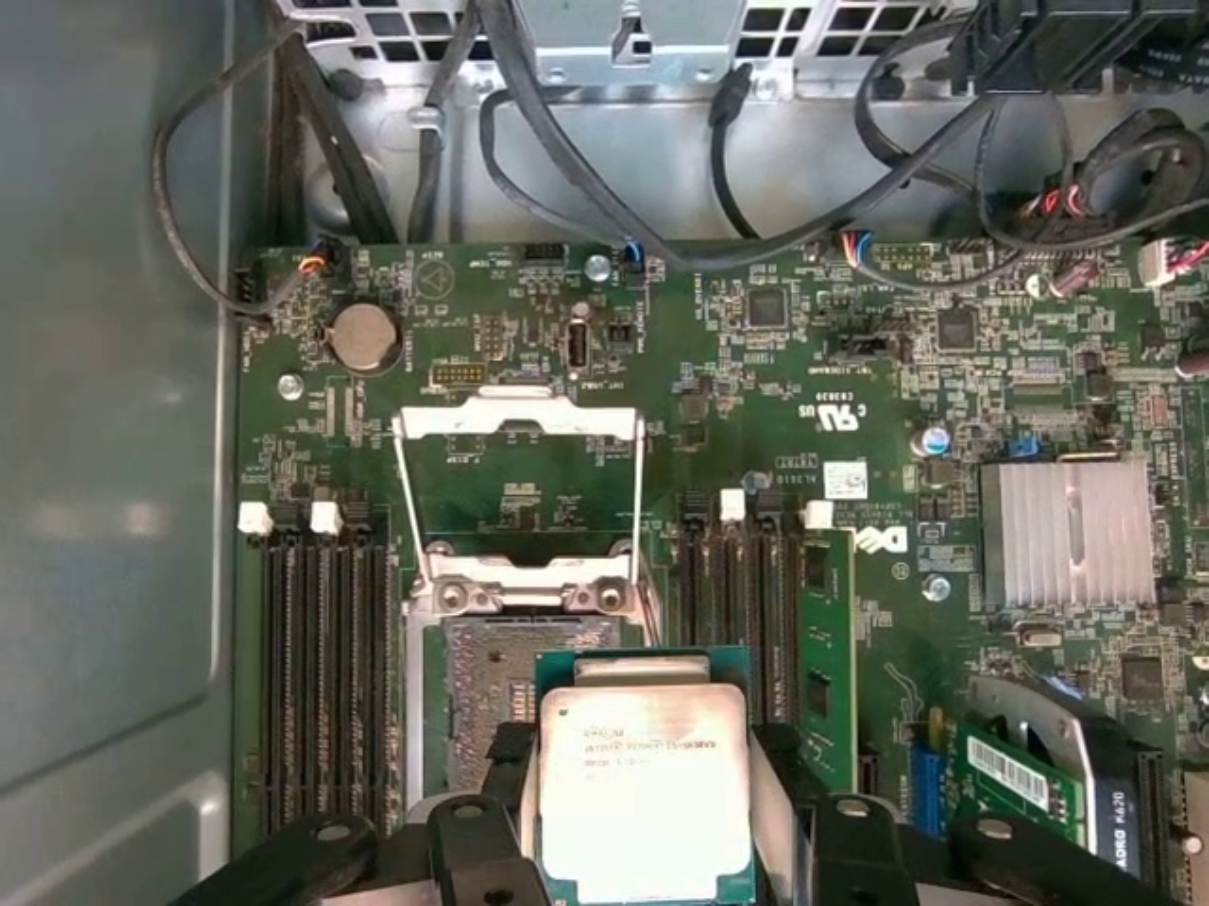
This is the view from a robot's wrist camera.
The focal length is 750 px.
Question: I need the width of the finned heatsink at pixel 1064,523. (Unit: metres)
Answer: 0.046 m

